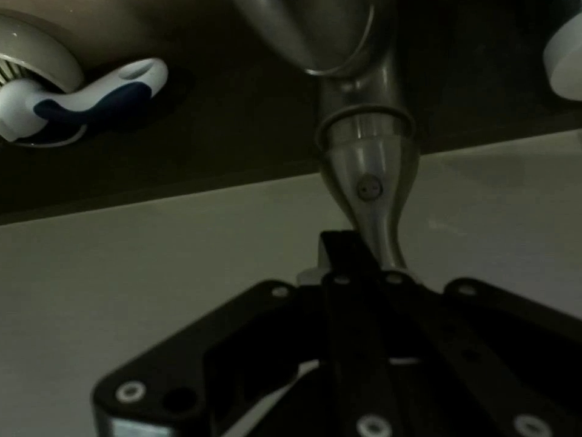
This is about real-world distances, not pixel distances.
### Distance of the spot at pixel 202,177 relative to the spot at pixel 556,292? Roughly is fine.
0.26 m

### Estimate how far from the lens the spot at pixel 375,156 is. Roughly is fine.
0.20 m

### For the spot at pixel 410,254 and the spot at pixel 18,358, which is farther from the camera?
The spot at pixel 18,358

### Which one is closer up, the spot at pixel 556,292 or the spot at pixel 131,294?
The spot at pixel 556,292

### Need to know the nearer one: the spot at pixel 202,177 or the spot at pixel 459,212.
The spot at pixel 459,212

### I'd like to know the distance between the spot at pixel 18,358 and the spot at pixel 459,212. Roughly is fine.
0.37 m

